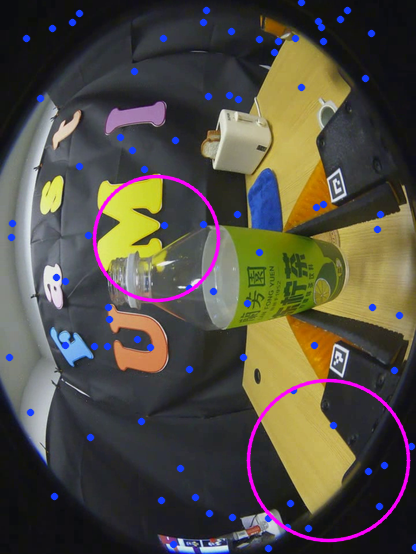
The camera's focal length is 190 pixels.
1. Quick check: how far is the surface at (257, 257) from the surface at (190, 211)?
20.7 inches
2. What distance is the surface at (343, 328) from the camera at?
2.7 inches
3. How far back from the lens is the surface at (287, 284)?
3.7 inches
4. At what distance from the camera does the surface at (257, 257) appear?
3.5 inches
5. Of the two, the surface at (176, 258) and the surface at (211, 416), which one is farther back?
the surface at (211, 416)
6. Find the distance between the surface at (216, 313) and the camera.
3.6 inches
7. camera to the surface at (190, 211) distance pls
22.3 inches
